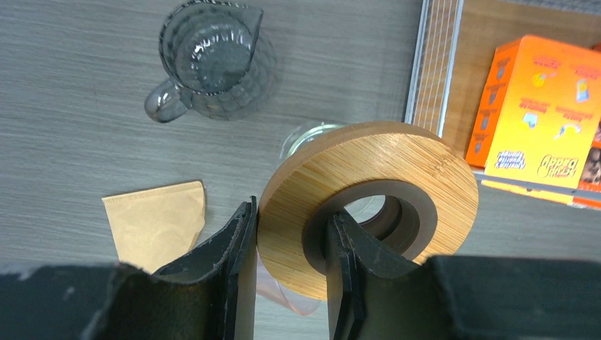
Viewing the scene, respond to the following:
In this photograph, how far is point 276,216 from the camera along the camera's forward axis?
0.126 metres

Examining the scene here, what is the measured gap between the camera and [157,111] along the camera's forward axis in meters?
0.270

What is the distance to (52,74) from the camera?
330mm

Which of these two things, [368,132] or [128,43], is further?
[128,43]

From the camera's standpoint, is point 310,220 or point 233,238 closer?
point 233,238

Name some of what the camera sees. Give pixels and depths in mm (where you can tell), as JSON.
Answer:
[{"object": "glass jug", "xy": [209, 60]}, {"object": "dripper", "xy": [397, 160], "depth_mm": 117}]

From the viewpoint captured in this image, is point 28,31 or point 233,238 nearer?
point 233,238

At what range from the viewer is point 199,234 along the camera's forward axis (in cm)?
35.9

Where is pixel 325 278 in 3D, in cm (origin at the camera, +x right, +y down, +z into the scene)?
(1.2, 5.2, 14.8)

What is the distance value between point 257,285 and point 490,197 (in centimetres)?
30.2

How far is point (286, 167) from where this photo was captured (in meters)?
0.121

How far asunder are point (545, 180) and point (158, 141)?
416 mm

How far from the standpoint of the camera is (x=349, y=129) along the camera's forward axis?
0.387ft

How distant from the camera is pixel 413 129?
117mm

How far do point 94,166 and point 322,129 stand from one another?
26.2 centimetres

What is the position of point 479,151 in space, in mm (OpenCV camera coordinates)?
(190, -21, 323)

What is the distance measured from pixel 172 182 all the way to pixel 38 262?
0.604 ft

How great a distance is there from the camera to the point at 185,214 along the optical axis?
34.5cm
